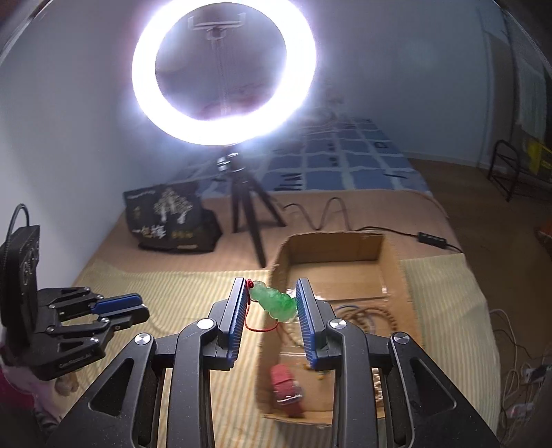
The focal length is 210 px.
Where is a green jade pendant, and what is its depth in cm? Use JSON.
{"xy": [274, 303], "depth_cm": 11.3}
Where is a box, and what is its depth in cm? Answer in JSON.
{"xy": [390, 275], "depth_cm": 27.5}
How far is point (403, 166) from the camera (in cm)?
61.6
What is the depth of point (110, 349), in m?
0.262
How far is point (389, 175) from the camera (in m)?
0.580
